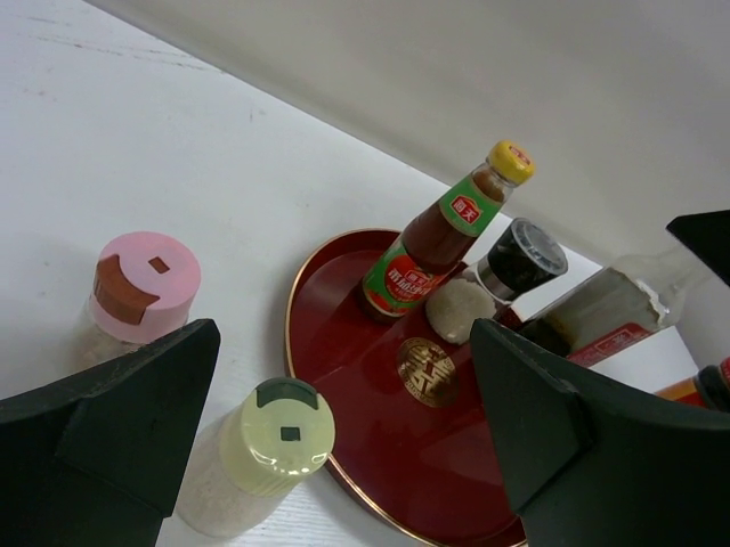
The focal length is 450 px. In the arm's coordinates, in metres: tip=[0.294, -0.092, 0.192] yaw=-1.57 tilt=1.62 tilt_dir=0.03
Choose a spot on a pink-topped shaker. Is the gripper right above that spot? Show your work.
Pink-topped shaker: pixel (148, 272)
Going straight down, the gripper lands at: (261, 415)
Gap right in the image ≈ -0.066 m
Gap up in the image ≈ 0.056 m
Image right, in the arm's axes = (cos(yaw), sin(yaw)) = (cos(-1.57), sin(-1.57)) = (0.001, -1.000)
Image up, in the arm's axes = (-sin(yaw), cos(yaw)) = (1.000, 0.001)
Move = gap right × image right + gap up × image up = -0.066 × (0.001, -1.000) + 0.056 × (1.000, 0.001) = (0.056, 0.066) m
New position = tip + move = (0.294, -0.092) + (0.056, 0.066) = (0.350, -0.026) m
Distance to move = √(0.056² + 0.066²) = 0.087 m
Lined up (within 0.02 m)? 0.087 ≥ 0.02, so no
